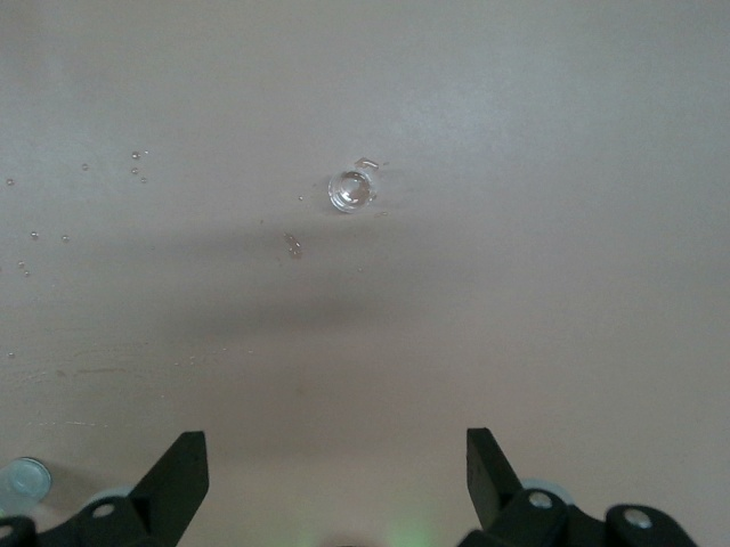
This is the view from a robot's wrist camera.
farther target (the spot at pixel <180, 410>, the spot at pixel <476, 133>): spot at pixel <180, 410>
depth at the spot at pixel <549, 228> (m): 0.554
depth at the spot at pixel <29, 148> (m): 0.554
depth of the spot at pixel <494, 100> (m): 0.521
